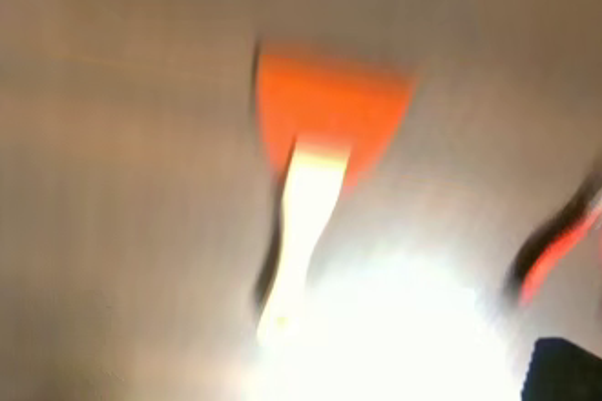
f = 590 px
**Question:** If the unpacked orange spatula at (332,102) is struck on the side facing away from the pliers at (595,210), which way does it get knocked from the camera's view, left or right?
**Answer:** Right.

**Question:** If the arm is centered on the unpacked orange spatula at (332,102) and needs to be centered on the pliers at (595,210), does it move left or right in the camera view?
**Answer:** Right.

